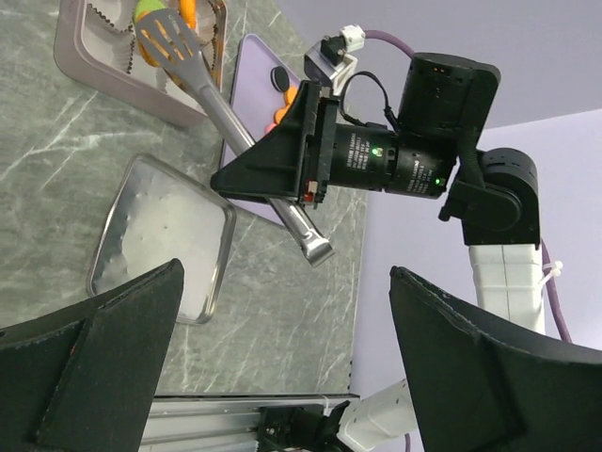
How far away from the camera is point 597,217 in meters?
0.775

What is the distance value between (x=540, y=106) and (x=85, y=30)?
3.059 ft

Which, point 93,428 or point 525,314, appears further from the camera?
point 525,314

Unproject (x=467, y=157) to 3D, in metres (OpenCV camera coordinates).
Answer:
(0.132, -0.055, 0.287)

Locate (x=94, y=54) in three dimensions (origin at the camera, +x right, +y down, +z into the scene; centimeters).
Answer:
(-22.8, -19.3, 40.4)

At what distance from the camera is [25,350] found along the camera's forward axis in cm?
6.5

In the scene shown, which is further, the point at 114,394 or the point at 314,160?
the point at 314,160

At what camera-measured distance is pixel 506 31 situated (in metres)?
0.692

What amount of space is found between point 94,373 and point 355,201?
90.1 centimetres

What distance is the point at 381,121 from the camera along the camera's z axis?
1.015 meters

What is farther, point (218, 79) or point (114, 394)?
point (218, 79)

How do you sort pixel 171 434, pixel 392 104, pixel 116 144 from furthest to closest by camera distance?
pixel 392 104
pixel 171 434
pixel 116 144

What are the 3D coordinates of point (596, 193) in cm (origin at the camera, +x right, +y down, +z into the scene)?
(64.6, -7.6, 79.1)

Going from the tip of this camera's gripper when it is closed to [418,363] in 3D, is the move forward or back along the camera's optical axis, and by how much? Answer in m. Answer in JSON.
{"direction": "back", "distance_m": 0.035}

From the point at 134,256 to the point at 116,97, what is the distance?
0.189m

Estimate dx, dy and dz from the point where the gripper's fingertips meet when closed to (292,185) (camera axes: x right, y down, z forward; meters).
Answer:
(0.000, -0.053, 0.158)

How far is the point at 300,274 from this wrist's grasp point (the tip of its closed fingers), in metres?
0.589

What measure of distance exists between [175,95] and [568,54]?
74.9 cm

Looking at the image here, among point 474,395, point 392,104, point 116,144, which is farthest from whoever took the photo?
point 392,104

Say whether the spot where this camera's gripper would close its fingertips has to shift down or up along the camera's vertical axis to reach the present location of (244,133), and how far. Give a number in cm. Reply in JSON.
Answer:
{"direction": "up", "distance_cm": 10.1}

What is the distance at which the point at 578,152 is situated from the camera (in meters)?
0.838

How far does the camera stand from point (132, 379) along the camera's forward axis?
0.348ft

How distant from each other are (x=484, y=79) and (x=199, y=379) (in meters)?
0.490

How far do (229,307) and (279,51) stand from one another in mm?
494

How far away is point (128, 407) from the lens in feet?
0.340

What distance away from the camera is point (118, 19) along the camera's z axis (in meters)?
0.424

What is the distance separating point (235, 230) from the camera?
0.589m
